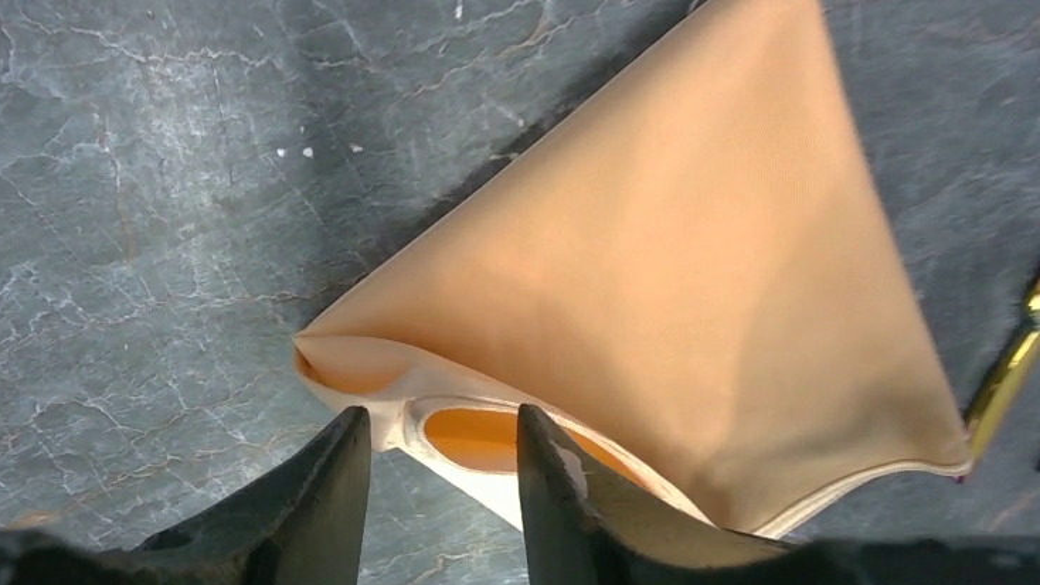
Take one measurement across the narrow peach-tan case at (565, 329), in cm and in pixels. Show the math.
True span ≈ 20.7 cm
Edges: (336, 407), (886, 220)
Span in the image = √((886 - 336)² + (407 - 220)²) = 581 px
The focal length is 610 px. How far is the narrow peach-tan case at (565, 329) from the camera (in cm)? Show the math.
Distance = focal length × true span / span in the image = 610 × 20.7 / 581 = 21.7 cm
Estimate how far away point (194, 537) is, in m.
0.074
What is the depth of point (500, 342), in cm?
21.2
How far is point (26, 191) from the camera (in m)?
0.164
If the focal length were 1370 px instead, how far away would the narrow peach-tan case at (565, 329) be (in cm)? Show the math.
Distance = focal length × true span / span in the image = 1370 × 20.7 / 581 = 48.8 cm
